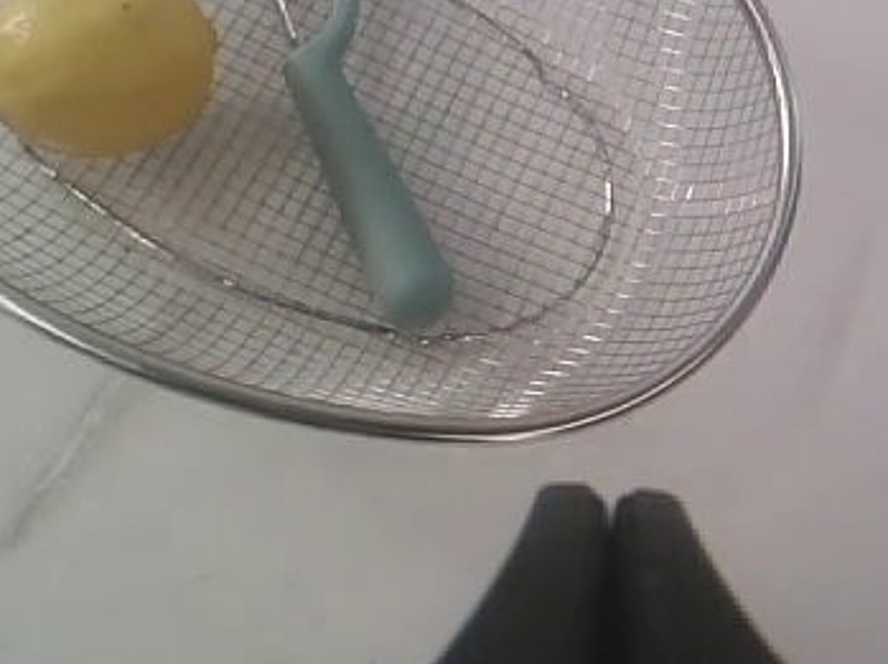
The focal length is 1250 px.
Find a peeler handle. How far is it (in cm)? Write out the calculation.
Position in the image: (403, 265)
Opposite edges: (311, 40), (429, 324)
Apparent size = √((429 − 311)² + (324 − 40)²) = 308 px
True size ≈ 10.2 cm
Distance = focal length × true size / apparent size = 1250 × 10.2 / 308 = 41.4 cm
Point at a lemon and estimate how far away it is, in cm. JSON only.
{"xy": [97, 44], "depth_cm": 35.4}
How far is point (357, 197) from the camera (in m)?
0.39
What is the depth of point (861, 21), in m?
0.48
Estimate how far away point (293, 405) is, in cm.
32.5
